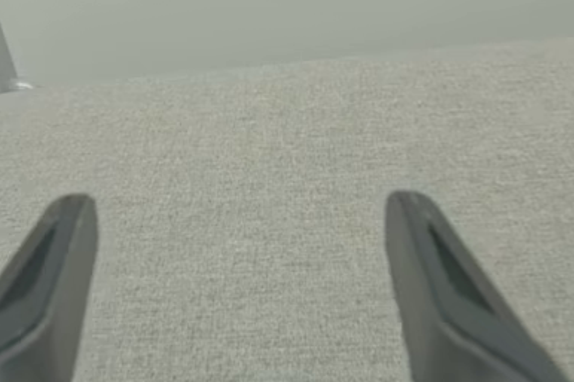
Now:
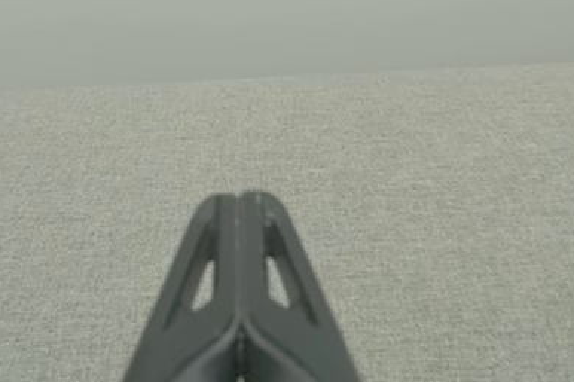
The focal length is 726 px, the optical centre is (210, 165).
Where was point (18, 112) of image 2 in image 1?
[72, 102]
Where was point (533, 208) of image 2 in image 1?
out of view
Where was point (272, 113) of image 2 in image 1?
[338, 90]
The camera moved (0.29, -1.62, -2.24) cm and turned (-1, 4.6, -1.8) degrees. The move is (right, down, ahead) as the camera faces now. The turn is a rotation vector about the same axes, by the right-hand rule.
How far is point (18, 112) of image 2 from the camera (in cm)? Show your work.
Same point in image 1: (72, 102)
Lens distortion: small
With the camera's turn undone = (72, 102) rotated by (1, -4.6, 1.8) degrees = (13, 83)
Shift in y = 83 − 112 = -29 px
Pixels from centre = 83 − 165 = -82 px
Depth = (focal length × move down − pixels from centre × move ahead) / shift = (726 × (-1.62) − (-82) × (-2.24)) / (-29) = (-1176.12 − 183.68) / (-29) = -1359.8 / (-29) = 46.9 cm
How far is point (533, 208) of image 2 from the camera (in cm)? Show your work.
Same point in image 1: out of view, so can't triangulate
Depth ≈ 32.6 cm
